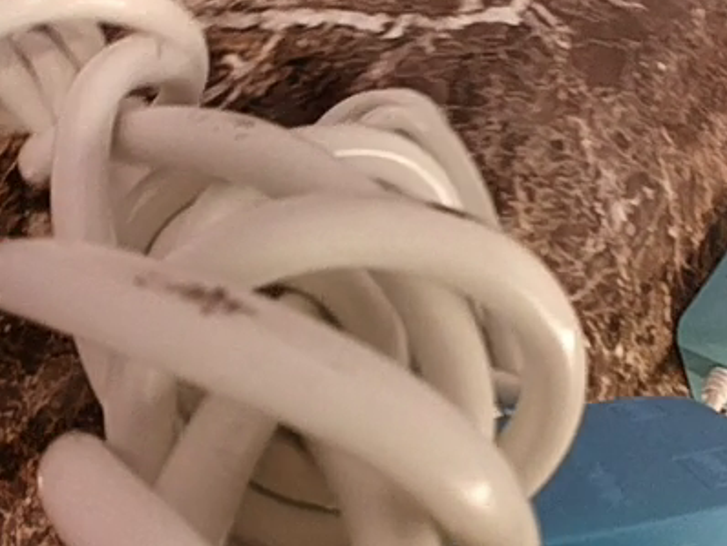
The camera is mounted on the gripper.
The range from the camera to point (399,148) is 13.0 cm.
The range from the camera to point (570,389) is 6.2 cm.
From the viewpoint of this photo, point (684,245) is 24.5 cm away.
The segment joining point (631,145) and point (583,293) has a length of 6.5 cm.
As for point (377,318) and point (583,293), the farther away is point (583,293).
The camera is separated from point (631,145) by 22.5 cm.
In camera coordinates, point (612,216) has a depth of 21.8 cm.
